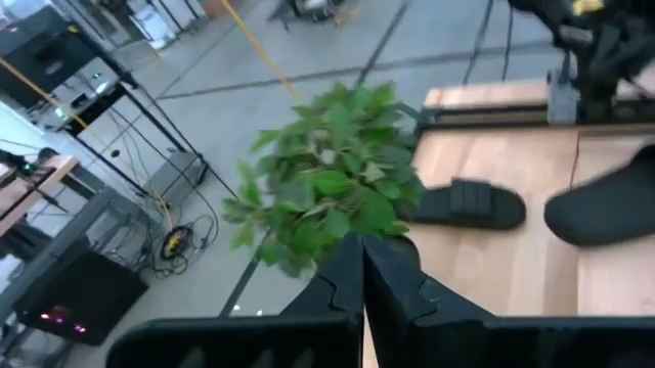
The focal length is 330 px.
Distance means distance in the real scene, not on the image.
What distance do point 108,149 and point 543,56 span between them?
10.732ft

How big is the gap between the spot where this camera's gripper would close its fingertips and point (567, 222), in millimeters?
412

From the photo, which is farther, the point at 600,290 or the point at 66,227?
the point at 66,227

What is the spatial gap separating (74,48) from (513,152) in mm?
2615

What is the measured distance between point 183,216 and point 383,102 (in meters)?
2.596

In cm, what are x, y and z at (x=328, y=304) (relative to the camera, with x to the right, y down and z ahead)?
(0.0, 2.2, 6.1)

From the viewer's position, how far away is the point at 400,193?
0.321 m

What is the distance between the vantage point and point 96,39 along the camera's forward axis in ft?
7.019

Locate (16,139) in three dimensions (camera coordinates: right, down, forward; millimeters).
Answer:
(-2151, -327, 2254)

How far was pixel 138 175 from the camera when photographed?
293.8 cm

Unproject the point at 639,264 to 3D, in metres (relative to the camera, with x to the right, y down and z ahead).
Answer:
(0.351, 0.088, 0.373)

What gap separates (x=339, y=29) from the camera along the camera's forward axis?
370.8cm

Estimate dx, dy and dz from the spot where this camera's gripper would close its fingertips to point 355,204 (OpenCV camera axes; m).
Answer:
(0.012, -0.003, 0.184)

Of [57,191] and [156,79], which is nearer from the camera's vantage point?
[57,191]

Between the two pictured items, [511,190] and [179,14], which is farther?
[179,14]

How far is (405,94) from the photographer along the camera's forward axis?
2.480m

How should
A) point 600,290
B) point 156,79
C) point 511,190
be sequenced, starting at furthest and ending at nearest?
point 156,79 → point 511,190 → point 600,290

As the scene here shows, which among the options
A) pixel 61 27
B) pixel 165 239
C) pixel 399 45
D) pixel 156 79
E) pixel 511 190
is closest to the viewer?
pixel 511 190

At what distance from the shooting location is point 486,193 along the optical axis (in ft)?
2.044

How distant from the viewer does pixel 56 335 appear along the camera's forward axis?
1979 mm

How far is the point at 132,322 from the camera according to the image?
82.26 inches

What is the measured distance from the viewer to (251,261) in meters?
2.013

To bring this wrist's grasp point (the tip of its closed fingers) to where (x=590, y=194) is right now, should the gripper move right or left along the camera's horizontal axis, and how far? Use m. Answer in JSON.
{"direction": "right", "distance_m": 0.318}

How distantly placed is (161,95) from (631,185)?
208.77 inches

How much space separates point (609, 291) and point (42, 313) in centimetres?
259.3

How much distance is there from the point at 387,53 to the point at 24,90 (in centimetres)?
261.4

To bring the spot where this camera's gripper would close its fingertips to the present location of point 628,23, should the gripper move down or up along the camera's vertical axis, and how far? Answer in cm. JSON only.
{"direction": "up", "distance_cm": 23.8}
